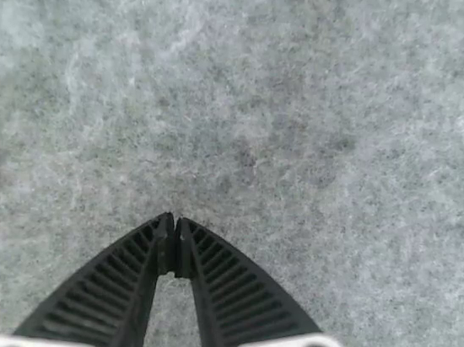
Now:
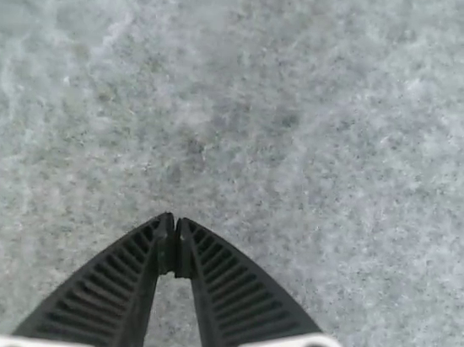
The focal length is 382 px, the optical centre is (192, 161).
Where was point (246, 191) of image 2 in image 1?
[292, 209]
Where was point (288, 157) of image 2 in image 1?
[337, 180]
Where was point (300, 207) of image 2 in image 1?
[342, 231]
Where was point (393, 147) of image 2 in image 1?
[439, 181]
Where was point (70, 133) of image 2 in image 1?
[126, 134]
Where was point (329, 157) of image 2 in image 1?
[377, 185]
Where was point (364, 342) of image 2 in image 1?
out of view
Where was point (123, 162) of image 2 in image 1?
[175, 167]
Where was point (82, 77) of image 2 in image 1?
[145, 79]
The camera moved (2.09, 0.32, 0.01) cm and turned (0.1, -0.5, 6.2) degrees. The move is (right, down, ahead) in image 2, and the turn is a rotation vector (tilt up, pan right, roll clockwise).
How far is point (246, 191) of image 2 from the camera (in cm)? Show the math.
In image 1: (292, 209)
Lens distortion: small
With the camera's turn undone = (292, 209) rotated by (-0.1, 0.5, -6.2) degrees = (300, 199)
Shift in x = 300 - 246 = 54 px
Pixels from centre = 300 - 192 = 108 px
Depth = (focal length × move right - pixels from centre × move ahead) / shift = (382 × 2.09 - 108 × 0.01) / 54 = (798.38 - 1.08) / 54 = 797.3 / 54 = 14.8 cm
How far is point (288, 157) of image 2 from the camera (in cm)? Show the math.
In image 1: (337, 180)
Lens distortion: small
With the camera's turn undone = (337, 180) rotated by (-0.1, 0.5, -6.2) degrees = (342, 165)
Shift in x = 342 - 288 = 54 px
Pixels from centre = 342 - 192 = 150 px
Depth = (focal length × move right - pixels from centre × move ahead) / shift = (382 × 2.09 - 150 × 0.01) / 54 = (798.38 - 1.5) / 54 = 796.88 / 54 = 14.8 cm
